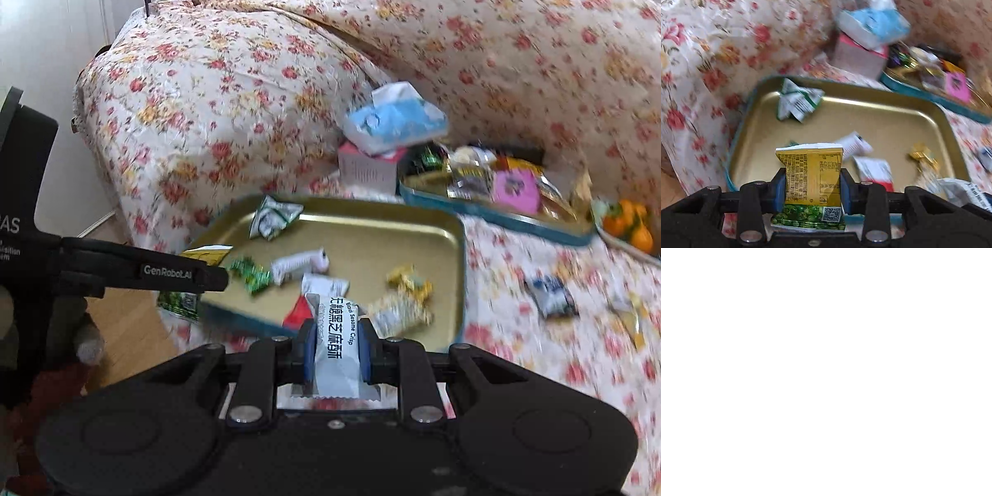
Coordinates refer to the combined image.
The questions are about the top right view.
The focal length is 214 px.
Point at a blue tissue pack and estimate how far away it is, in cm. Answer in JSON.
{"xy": [873, 23], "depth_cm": 34.9}
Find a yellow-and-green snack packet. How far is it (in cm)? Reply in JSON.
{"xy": [811, 177], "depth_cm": 14.2}
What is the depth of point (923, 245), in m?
0.051
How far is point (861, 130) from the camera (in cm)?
30.8
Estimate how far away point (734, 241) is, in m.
0.056
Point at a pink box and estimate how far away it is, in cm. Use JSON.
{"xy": [860, 58], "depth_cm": 38.5}
